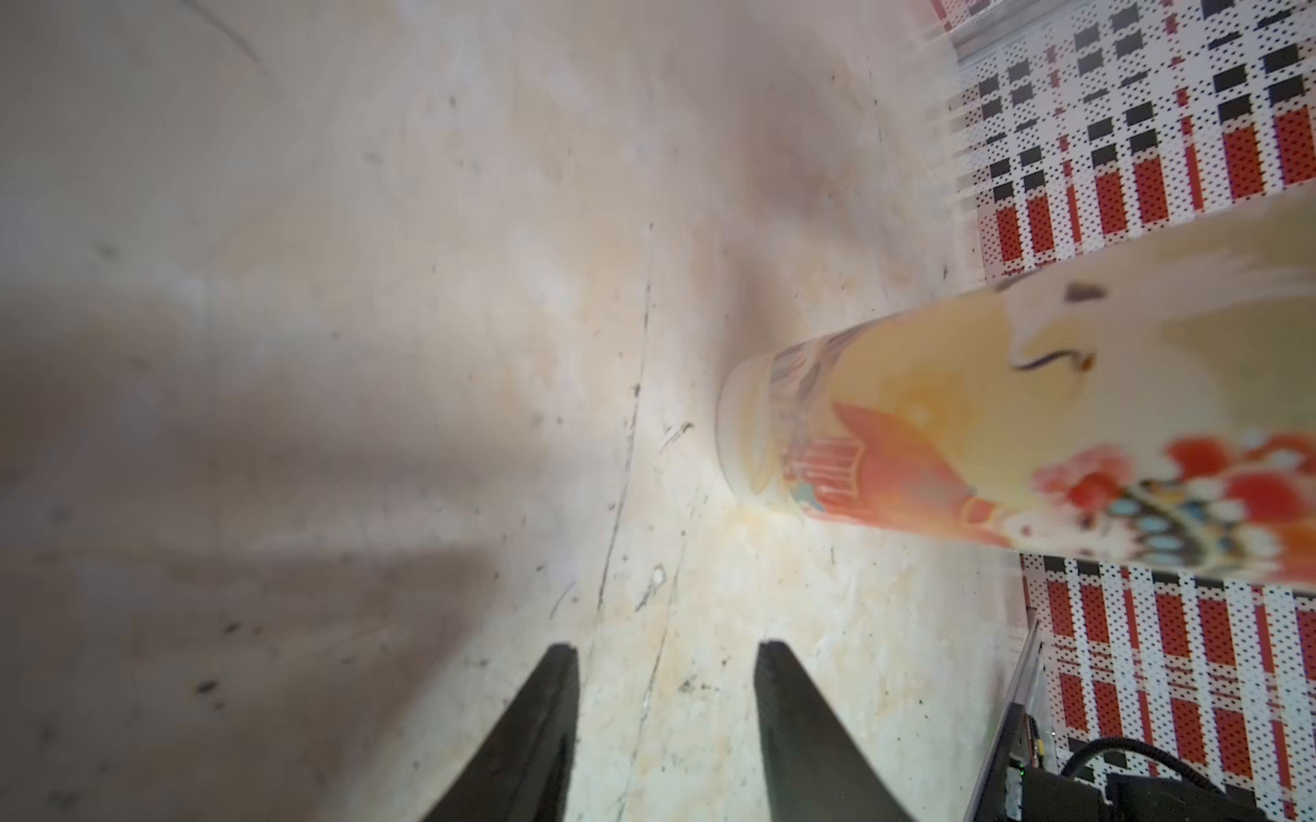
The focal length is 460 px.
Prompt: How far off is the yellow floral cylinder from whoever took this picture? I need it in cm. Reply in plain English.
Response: In camera coordinates, the yellow floral cylinder has a depth of 8.3 cm.

